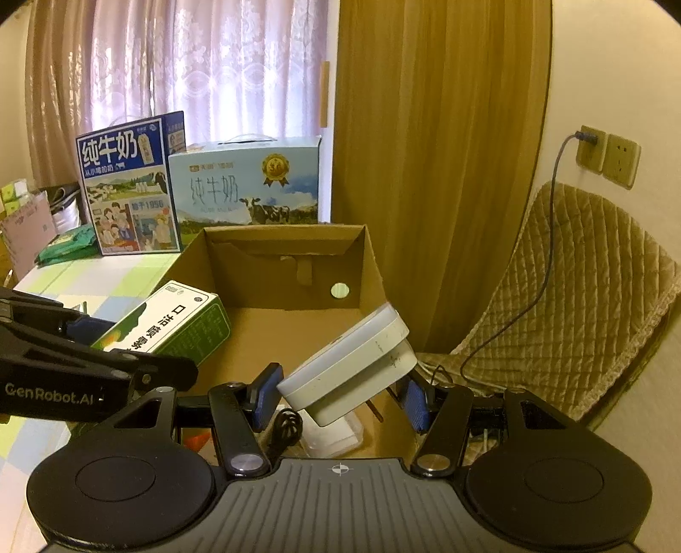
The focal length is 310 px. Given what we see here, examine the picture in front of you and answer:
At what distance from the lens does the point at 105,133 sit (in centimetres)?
41.8

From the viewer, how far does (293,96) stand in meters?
1.18

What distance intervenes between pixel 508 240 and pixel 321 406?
31.95 inches

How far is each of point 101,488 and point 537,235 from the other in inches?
29.12

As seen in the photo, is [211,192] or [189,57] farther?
[189,57]

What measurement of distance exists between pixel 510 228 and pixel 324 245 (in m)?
0.59

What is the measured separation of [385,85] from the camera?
53.6 centimetres

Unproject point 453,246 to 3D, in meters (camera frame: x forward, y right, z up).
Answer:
(0.764, 0.286, 0.122)

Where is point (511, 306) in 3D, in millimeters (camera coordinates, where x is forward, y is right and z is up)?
(671, 401, -28)

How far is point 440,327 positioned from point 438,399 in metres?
0.87

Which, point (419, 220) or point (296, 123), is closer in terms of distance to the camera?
point (419, 220)

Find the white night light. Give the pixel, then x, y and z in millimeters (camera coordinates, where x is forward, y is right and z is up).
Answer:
[349, 370], at (113, 3, -28)

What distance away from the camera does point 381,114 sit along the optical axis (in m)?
0.57

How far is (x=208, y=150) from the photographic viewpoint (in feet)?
1.57

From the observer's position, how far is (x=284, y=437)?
24.0cm

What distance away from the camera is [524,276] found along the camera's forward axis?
631 millimetres

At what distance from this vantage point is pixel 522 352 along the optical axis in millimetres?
615

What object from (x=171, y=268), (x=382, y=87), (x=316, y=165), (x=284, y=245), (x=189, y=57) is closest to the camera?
(x=171, y=268)
